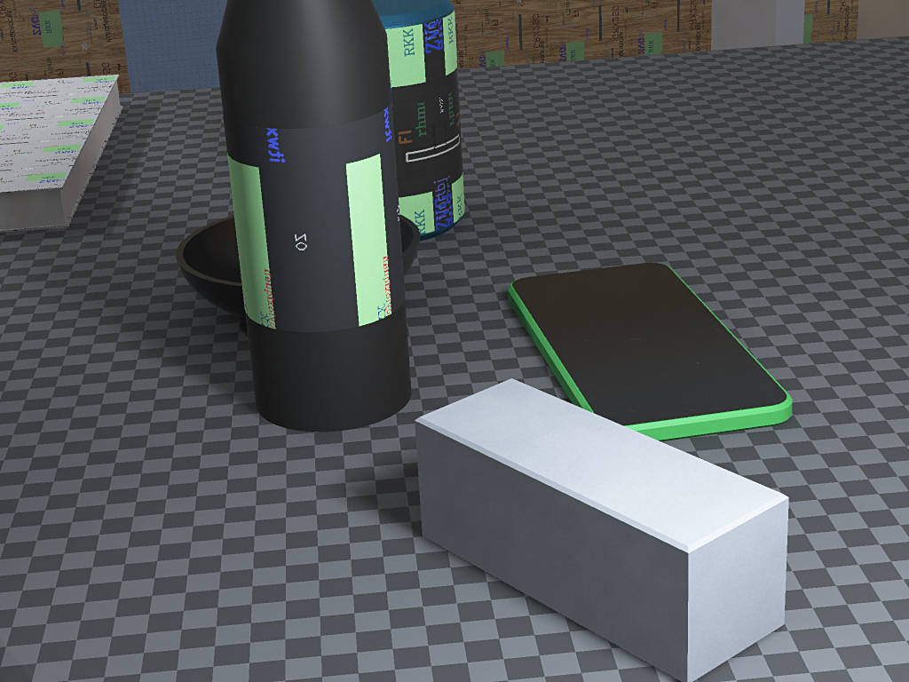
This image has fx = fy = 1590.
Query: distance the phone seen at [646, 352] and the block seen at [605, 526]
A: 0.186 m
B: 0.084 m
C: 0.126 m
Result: A
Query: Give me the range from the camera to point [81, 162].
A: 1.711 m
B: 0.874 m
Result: B
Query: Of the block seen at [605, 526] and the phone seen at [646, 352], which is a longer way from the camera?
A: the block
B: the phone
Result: B
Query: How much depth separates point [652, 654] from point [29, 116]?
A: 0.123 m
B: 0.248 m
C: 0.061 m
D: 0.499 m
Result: D
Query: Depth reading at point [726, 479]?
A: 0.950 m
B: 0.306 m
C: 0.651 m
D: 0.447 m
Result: D
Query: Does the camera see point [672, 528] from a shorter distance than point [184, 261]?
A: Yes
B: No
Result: A
